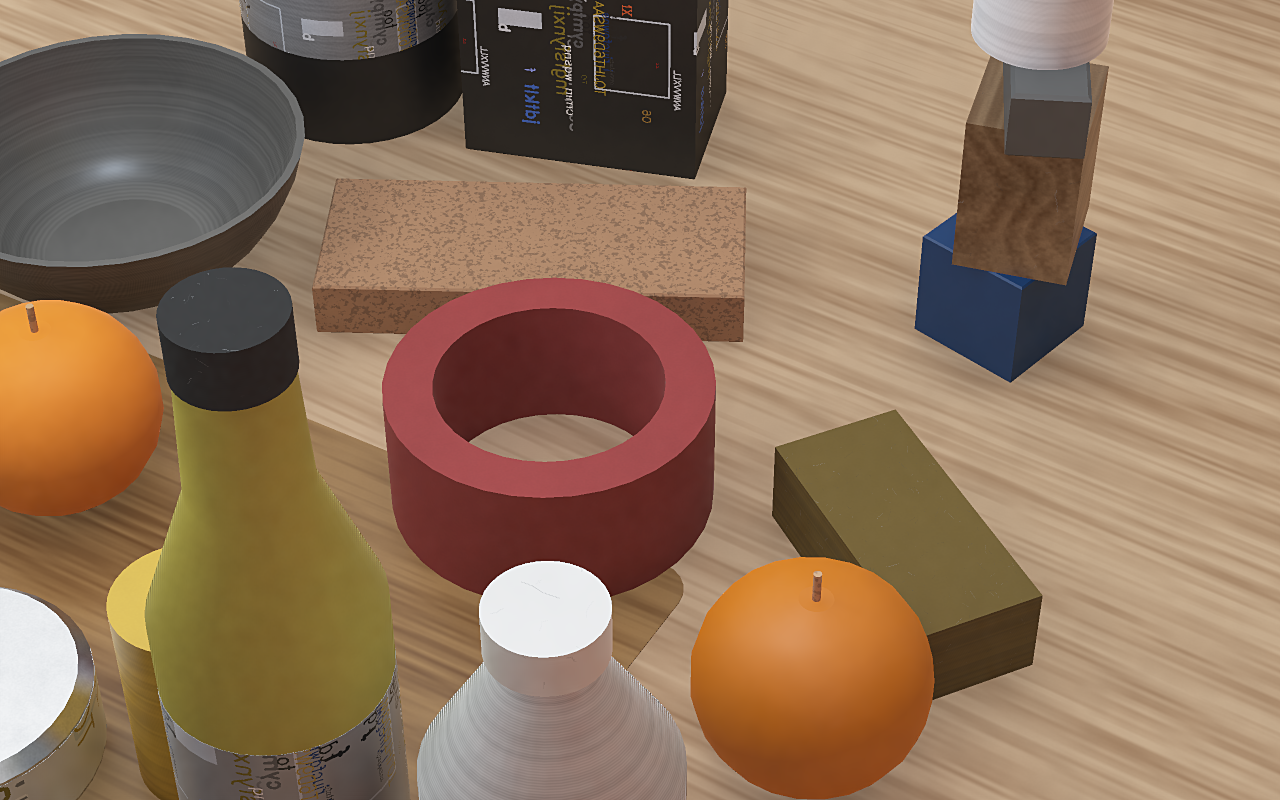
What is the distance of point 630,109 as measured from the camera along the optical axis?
3.156ft

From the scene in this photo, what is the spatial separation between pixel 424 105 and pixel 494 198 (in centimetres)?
8.4

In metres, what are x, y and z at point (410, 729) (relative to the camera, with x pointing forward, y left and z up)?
(0.767, 0.070, -0.101)

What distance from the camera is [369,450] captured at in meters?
0.861

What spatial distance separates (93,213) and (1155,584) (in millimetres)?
423

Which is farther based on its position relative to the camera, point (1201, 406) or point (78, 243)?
point (78, 243)

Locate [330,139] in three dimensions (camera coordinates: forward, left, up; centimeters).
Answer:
(99.6, 12.3, 10.4)

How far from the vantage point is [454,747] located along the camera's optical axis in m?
0.582

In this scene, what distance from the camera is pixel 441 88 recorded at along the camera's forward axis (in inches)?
39.45

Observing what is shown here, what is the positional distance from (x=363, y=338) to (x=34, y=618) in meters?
0.194

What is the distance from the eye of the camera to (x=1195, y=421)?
87.1 cm

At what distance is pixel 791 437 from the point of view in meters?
0.866

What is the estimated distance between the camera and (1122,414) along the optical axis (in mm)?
874

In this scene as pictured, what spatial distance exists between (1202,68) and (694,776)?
0.434m

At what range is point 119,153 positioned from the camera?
0.970m

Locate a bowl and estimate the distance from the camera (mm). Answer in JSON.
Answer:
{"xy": [137, 166], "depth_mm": 970}

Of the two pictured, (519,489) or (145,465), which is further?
(145,465)

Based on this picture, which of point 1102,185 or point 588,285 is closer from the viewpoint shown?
point 588,285
